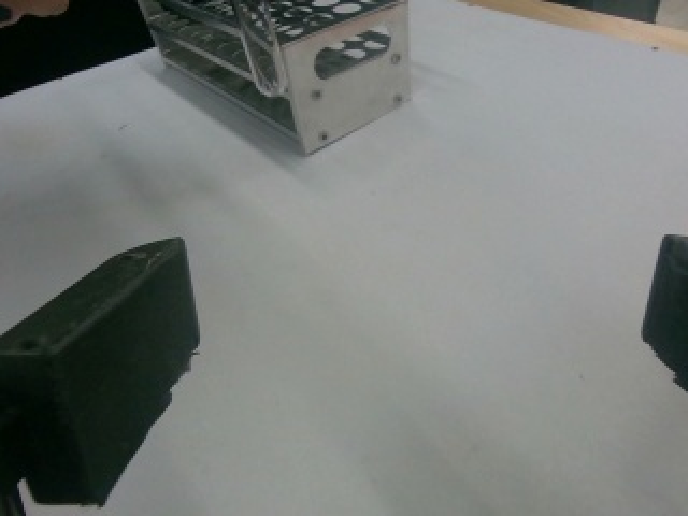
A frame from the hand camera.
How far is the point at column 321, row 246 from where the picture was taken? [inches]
10.2
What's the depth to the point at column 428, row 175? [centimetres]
28.9
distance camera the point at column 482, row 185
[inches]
10.8
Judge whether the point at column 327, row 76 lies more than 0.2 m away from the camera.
Yep
